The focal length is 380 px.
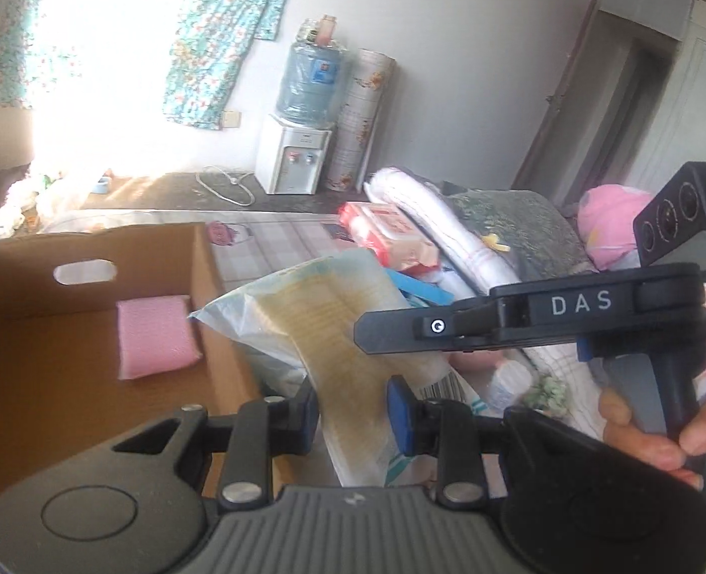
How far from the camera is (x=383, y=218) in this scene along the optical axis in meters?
0.643

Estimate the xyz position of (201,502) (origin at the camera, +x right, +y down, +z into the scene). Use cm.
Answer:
(-2.7, 3.7, 5.4)

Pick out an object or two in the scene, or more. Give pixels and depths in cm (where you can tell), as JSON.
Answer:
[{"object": "clear plastic packet", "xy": [350, 324]}, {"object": "open cardboard box", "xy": [74, 355], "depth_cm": 32.5}]

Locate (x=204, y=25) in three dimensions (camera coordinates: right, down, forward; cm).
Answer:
(-65.4, -116.1, 128.0)

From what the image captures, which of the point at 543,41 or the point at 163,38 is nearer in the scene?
the point at 163,38

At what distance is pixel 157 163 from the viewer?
1617mm

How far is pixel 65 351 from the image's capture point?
1.065 feet

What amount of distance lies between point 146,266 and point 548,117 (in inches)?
100.65

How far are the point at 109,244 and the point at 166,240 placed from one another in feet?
0.214

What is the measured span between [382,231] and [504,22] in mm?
2085

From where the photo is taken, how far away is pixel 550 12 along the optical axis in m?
1.742

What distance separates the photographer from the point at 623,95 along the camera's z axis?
2507 mm

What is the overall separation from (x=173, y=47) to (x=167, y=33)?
7.8cm

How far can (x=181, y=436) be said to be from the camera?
77 mm

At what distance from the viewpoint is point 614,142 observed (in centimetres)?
278.7

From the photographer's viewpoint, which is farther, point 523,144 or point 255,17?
point 523,144

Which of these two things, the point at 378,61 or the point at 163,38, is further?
the point at 378,61

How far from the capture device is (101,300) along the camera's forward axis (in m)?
0.371
